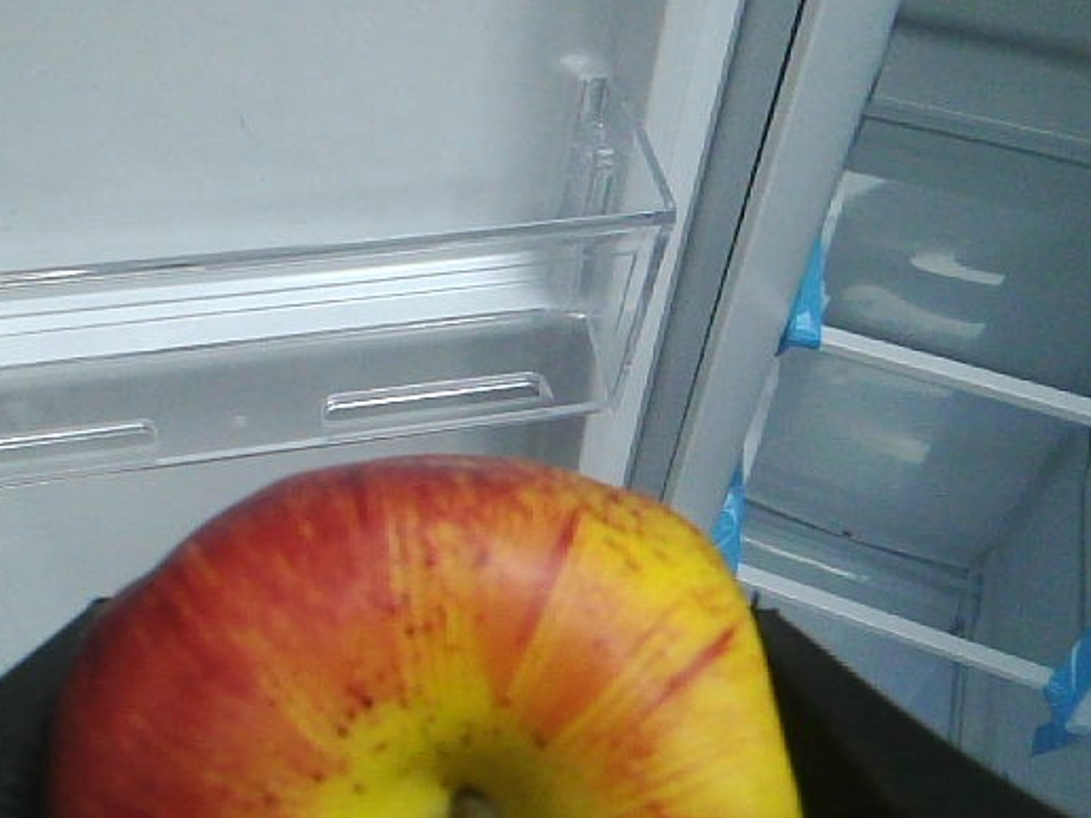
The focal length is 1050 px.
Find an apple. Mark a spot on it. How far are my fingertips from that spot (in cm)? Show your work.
Where the fingertips would meet: pixel (439, 688), depth ≈ 12.0 cm
Apple: pixel (438, 707), depth ≈ 8.5 cm
Ahead = object depth − fingertip depth = 8.5 − 12.0 = -3.5 cm
Right of the fingertips ≈ 0.0 cm
Down from the fingertips ≈ -0.7 cm
Straight-line distance = √(ahead² + right² + down²) = √((-3.5)² + 0.0² + (-0.7)²) = 3.6 cm
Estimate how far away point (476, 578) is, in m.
0.087
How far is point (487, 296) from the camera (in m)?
0.419
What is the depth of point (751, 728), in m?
0.090
